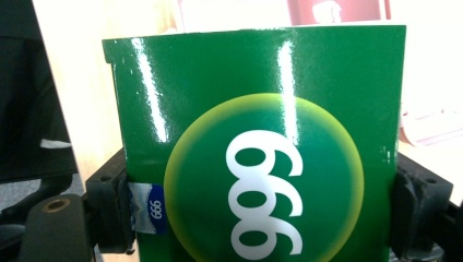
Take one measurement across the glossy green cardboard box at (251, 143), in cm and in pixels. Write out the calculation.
Actual size ≈ 7.7 cm
Edge pixels: (123, 143), (395, 143)
Size in pixels = 395 - 123 = 272 px
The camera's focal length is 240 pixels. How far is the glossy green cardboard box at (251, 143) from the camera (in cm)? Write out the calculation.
Distance = focal length · actual size / size in pixels = 240 · 7.7 / 272 = 6.8 cm
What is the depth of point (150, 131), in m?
0.066
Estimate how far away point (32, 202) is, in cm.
44.4
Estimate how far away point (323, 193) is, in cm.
6.8
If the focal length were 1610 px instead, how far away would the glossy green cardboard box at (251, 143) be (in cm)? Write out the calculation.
Distance = focal length · actual size / size in pixels = 1610 · 7.7 / 272 = 45.6 cm
